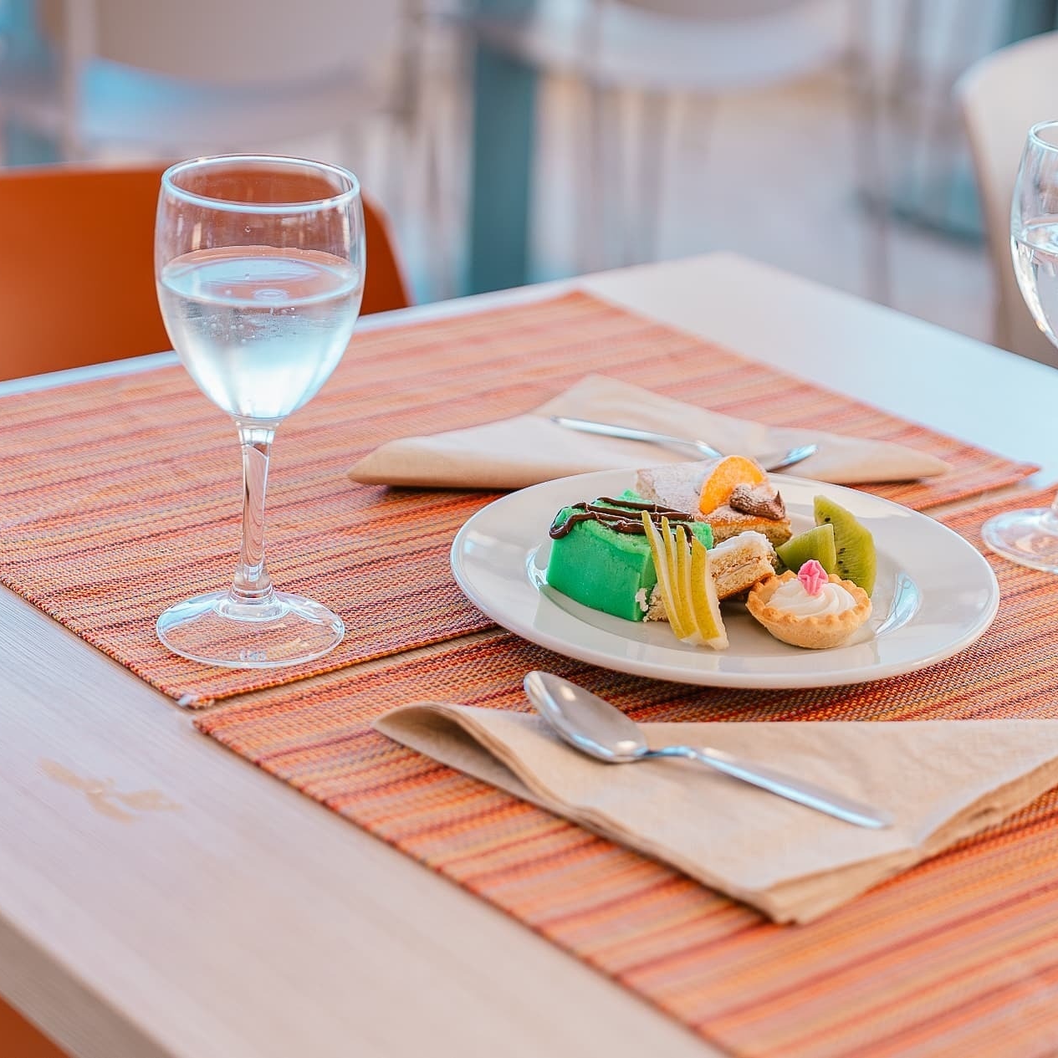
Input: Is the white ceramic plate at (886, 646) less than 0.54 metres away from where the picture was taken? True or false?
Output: false
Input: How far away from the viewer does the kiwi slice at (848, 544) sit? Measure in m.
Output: The z-distance from the camera to the kiwi slice at (848, 544) is 1.104 metres.
